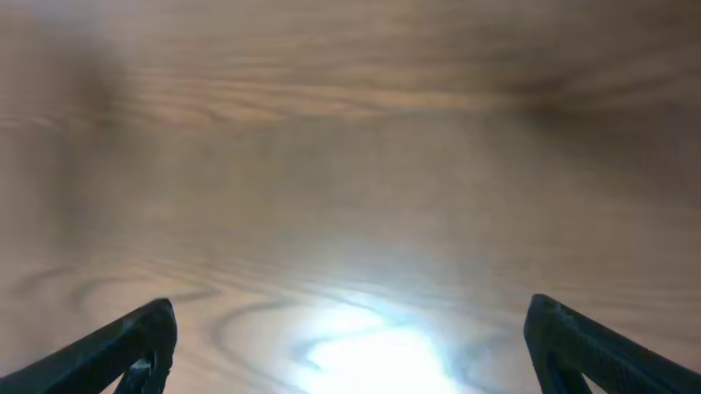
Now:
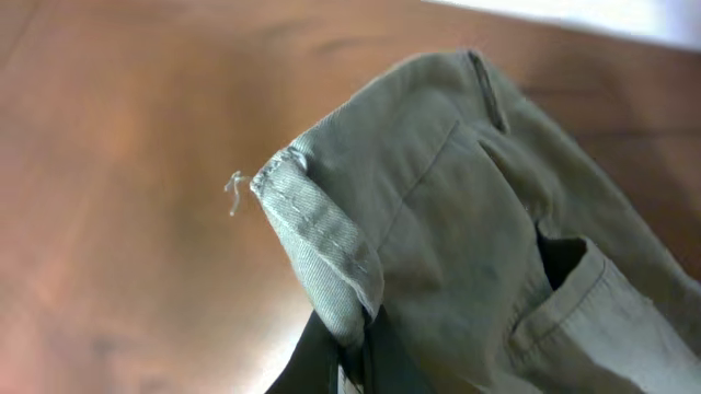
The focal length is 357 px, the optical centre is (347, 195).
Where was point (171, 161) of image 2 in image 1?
[38, 94]
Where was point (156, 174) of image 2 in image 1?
[28, 113]
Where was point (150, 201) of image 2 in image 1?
[30, 138]
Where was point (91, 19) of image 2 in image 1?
out of view
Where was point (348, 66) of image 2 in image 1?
out of view
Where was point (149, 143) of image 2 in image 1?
[14, 91]
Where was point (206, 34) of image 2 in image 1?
out of view
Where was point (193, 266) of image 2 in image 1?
[83, 169]
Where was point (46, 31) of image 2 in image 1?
out of view
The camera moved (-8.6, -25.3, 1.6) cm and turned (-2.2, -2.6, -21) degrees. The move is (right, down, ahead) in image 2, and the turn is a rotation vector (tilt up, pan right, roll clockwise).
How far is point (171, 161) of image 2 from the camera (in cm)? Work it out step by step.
In image 1: (38, 94)
Lens distortion: small
With the camera's turn undone = (38, 94) rotated by (2.2, 2.6, 21) degrees = (117, -17)
Disparity in y = -17 - 161 = -178 px
Pixels from centre = -17 - 195 = -212 px
Depth = (focal length · move down - pixels from centre · move ahead) / disparity = (357 · (-25.3) - (-212) · 1.6) / (-178) = (-9032.1 - (-339.2)) / (-178) = -8692.9 / (-178) = 48.8 cm
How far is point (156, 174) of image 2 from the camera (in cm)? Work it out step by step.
In image 1: (28, 113)
Lens distortion: small
With the camera's turn undone = (28, 113) rotated by (2.2, 2.6, 21) degrees = (102, -2)
Disparity in y = -2 - 174 = -176 px
Pixels from centre = -2 - 195 = -197 px
Depth = (focal length · move down - pixels from centre · move ahead) / disparity = (357 · (-25.3) - (-197) · 1.6) / (-176) = (-9032.1 - (-315.2)) / (-176) = -8716.9 / (-176) = 49.5 cm
